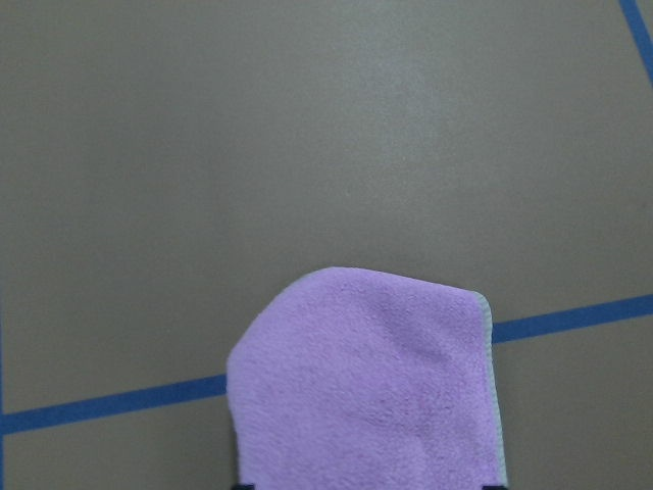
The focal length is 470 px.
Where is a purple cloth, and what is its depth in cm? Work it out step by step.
Position in the image: (361, 382)
Opposite edges: (228, 378), (493, 378)
Size in the image = 493 - 228 = 265 px
True size: about 12.6 cm
Distance from the camera = focal length * true size / size in the image = 470 * 12.6 / 265 = 22.3 cm
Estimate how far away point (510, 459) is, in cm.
22.7
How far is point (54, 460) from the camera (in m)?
0.23
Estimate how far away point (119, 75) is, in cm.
28.6
